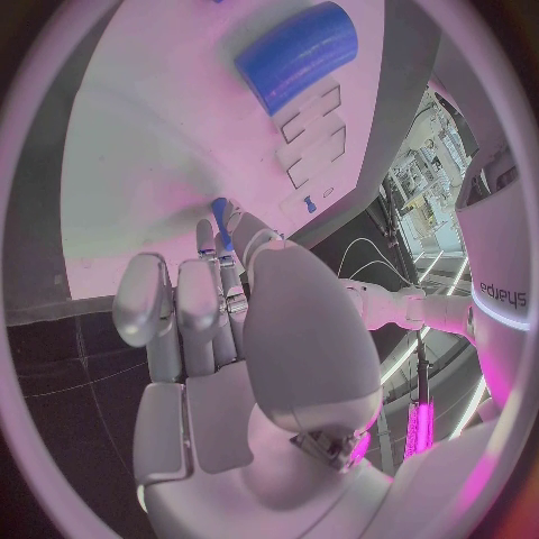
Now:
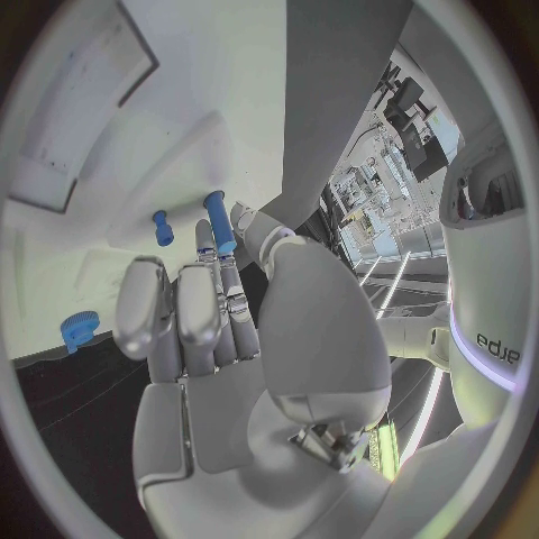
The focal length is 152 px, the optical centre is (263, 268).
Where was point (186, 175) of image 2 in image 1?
[320, 181]
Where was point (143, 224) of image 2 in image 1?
[294, 201]
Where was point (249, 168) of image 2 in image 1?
[343, 176]
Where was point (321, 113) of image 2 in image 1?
[380, 142]
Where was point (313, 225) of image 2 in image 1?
[374, 211]
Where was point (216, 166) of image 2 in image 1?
[331, 177]
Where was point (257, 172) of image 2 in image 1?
[345, 177]
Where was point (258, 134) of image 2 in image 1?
[350, 160]
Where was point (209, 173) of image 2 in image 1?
[327, 180]
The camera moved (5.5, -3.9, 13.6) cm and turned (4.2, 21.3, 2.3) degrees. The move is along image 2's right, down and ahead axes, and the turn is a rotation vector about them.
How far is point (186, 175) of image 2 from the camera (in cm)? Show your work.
Same point in image 1: (320, 181)
Lens distortion: too large to triangulate
Depth by eye ≈ 9.2 cm
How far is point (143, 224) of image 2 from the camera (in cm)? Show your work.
Same point in image 1: (294, 201)
Lens distortion: too large to triangulate
Depth by eye ≈ 9.5 cm
